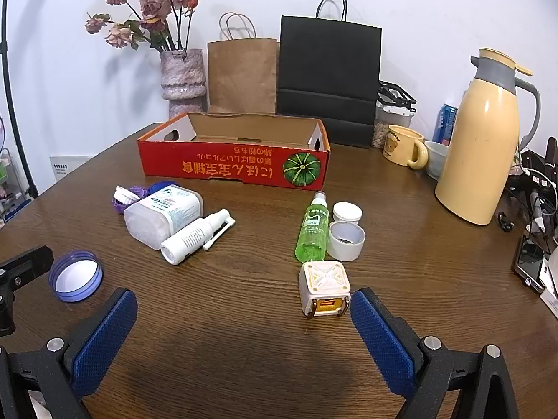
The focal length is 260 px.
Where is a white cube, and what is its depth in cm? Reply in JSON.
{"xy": [323, 280], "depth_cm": 21.0}
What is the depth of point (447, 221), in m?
0.330
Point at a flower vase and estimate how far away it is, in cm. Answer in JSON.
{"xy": [184, 78], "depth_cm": 60.8}
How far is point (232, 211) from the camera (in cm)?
35.2
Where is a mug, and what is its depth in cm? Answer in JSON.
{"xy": [404, 148], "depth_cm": 49.1}
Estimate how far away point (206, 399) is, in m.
0.151
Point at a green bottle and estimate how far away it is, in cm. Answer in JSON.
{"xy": [311, 244], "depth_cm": 25.5}
